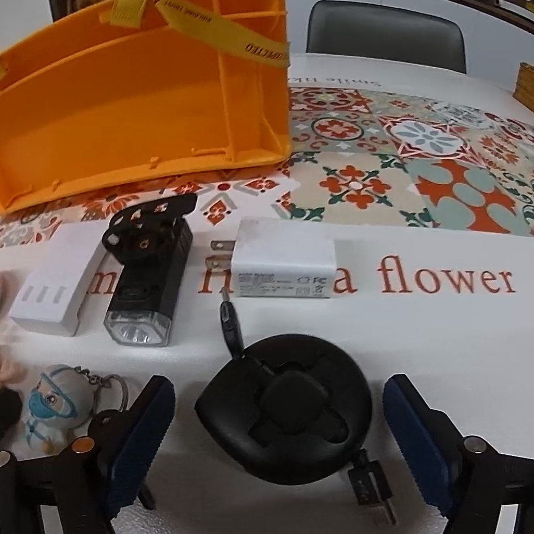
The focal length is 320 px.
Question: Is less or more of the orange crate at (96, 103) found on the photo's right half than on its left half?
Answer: Less.

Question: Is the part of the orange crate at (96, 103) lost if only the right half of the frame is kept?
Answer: Yes.

